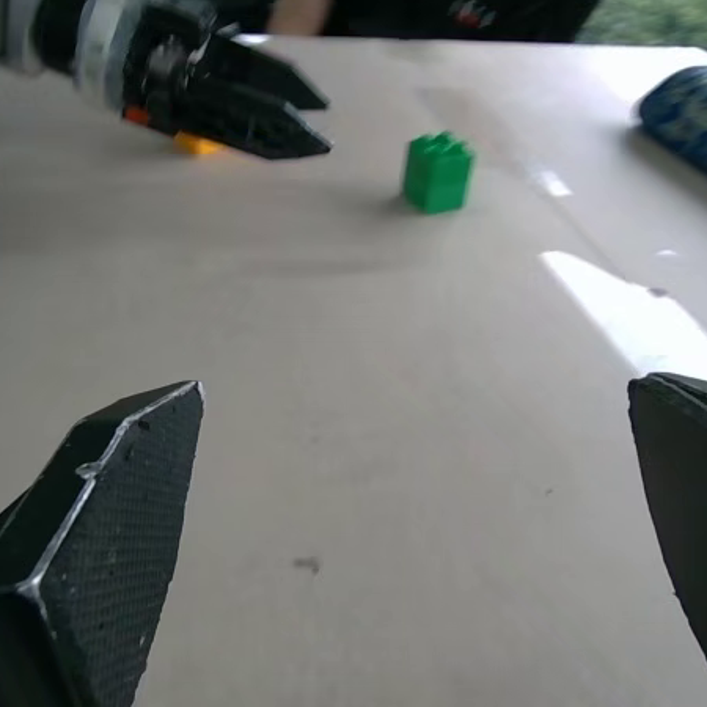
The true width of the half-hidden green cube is four centimetres.
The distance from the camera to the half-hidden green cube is thirty-five centimetres.
